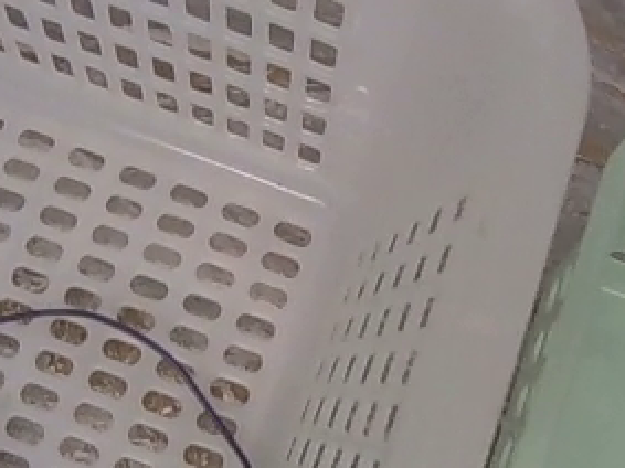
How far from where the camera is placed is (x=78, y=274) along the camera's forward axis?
0.24 metres

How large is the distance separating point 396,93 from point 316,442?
0.264 feet

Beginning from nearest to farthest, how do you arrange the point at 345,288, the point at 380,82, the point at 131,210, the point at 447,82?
the point at 447,82 < the point at 380,82 < the point at 345,288 < the point at 131,210

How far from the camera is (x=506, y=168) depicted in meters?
0.15

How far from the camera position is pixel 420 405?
138 millimetres

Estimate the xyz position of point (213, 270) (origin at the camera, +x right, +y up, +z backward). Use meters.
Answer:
(-0.028, -0.010, -0.244)

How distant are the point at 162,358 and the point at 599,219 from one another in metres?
0.12

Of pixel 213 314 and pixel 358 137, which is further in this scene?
pixel 213 314

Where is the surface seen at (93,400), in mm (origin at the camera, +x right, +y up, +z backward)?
(-59, -45, -234)

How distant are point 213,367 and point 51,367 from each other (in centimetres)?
4.4

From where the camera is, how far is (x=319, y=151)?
9.05 inches

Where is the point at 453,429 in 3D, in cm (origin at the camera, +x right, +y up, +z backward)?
(2.2, -3.1, -13.4)

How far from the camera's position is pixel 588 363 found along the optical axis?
236mm

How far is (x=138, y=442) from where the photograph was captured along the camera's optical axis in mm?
232

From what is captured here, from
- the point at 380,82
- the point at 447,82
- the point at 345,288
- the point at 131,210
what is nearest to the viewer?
the point at 447,82

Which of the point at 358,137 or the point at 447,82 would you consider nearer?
the point at 447,82

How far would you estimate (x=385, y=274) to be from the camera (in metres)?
0.19

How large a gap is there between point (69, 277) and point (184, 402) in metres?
0.05

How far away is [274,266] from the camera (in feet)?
0.80

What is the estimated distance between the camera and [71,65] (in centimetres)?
23.9

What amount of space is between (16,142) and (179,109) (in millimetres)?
52

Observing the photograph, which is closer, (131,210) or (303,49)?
(303,49)

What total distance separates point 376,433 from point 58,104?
150 millimetres
